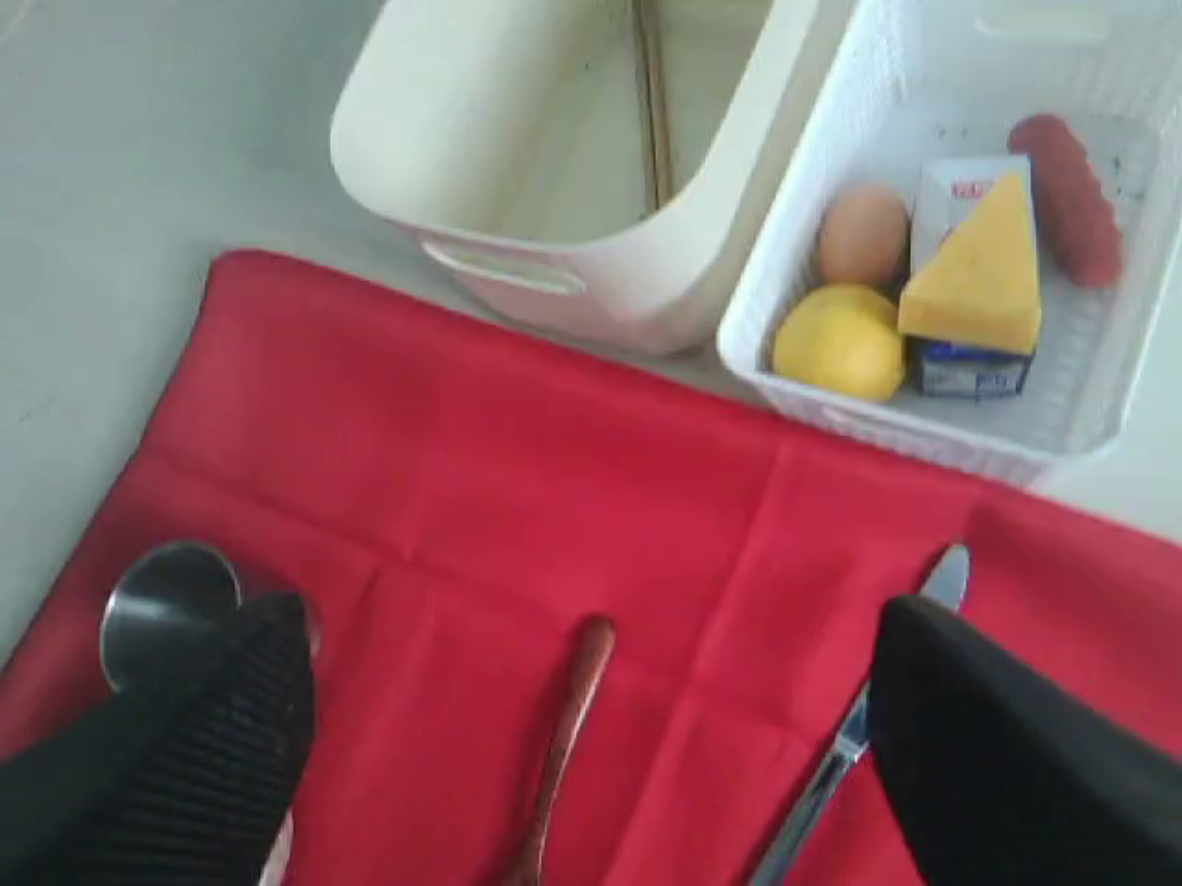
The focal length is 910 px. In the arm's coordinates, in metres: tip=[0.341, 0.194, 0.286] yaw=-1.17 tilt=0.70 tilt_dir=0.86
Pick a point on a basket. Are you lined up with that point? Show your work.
Basket: at (933, 78)
Going straight down, the gripper lands at: (821, 657)
Gap right in the picture ~ 0.067 m
Gap up in the picture ~ 0.287 m
Picture right, in the arm's axes = (cos(yaw), sin(yaw)) = (cos(-1.17), sin(-1.17)) = (0.390, -0.921)
Picture up, in the arm's axes = (-sin(yaw), cos(yaw)) = (0.921, 0.390)
Move = gap right * picture right + gap up * picture up = 0.067 * (0.390, -0.921) + 0.287 * (0.921, 0.390) = (0.290, 0.050) m
Target = tip + move = (0.341, 0.194) + (0.290, 0.050) = (0.631, 0.244) m
Length of the move = sqrt(0.290**2 + 0.050**2) = 0.294 m
Lined up (within 0.02 m)? 0.294 >= 0.02, so no
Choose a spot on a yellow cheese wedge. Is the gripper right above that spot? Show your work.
Yellow cheese wedge: at (974, 296)
Going straight down, the gripper lands at: (821, 657)
Gap right in the picture ~ 0.069 m
Gap up in the picture ~ 0.136 m
Picture right, in the arm's axes = (cos(yaw), sin(yaw)) = (cos(-1.17), sin(-1.17)) = (0.390, -0.921)
Picture up, in the arm's axes = (-sin(yaw), cos(yaw)) = (0.921, 0.390)
Move = gap right * picture right + gap up * picture up = 0.069 * (0.390, -0.921) + 0.136 * (0.921, 0.390) = (0.152, -0.011) m
Target = tip + move = (0.341, 0.194) + (0.152, -0.011) = (0.493, 0.183) m
Length of the move = sqrt(0.152**2 + (-0.011)**2) = 0.152 m
Lined up (within 0.02 m)? 0.152 >= 0.02, so no
